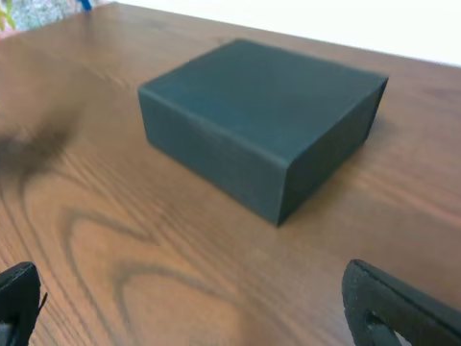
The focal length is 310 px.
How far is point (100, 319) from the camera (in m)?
0.25
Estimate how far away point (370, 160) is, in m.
0.35
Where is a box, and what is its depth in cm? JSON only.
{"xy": [258, 114], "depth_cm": 29.3}
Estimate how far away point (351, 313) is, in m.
0.09
